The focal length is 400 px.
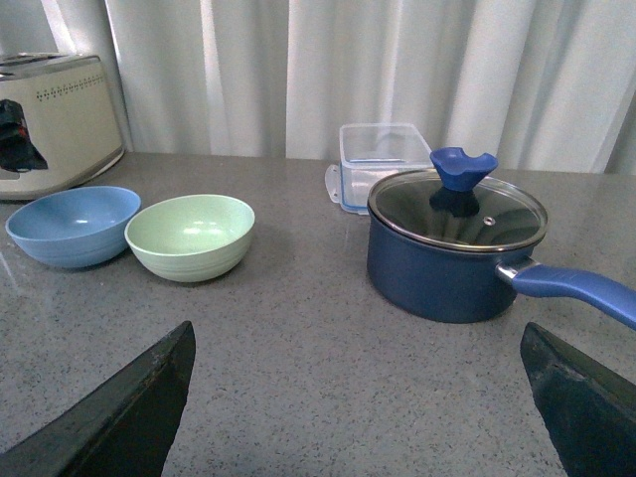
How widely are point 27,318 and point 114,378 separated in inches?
15.27

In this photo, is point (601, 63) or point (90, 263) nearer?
point (90, 263)

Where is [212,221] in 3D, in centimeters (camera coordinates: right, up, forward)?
(-13.1, 2.8, 48.9)

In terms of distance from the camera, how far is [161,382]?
8.1 cm

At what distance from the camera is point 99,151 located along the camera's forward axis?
693mm

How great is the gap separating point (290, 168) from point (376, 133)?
0.172 meters

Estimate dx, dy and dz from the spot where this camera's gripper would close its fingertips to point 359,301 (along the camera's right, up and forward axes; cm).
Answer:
(3.3, -3.6, 30.2)

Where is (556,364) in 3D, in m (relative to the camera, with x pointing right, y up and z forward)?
(0.052, -0.027, 0.087)

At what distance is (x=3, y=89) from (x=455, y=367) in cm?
62.9

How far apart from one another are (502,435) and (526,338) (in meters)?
0.224

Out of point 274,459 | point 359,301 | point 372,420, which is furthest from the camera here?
point 359,301

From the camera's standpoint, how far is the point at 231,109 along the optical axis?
72.8 cm

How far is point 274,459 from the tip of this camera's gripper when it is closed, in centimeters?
20.6

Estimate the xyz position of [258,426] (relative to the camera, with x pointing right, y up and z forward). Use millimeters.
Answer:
(-43, -132, 282)

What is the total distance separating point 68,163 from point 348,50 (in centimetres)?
49.0

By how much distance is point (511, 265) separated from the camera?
33.2 cm

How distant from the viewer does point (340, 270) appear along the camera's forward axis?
449 millimetres

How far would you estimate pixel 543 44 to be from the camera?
0.639 m

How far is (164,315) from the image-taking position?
38.2 centimetres

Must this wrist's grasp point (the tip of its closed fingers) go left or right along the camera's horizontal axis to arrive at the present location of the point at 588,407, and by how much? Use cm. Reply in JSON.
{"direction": "right", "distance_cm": 4.6}

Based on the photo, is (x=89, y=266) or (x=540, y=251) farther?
(x=540, y=251)

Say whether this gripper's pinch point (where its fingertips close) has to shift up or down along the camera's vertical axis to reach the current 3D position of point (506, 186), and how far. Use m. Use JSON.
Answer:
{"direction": "up", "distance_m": 0.082}

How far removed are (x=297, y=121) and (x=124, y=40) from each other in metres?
0.325

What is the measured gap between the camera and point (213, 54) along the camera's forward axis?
26.52 inches

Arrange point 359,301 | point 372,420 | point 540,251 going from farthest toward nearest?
point 540,251 > point 359,301 > point 372,420

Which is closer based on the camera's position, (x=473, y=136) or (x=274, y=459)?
(x=274, y=459)

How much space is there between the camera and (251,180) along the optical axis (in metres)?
0.679
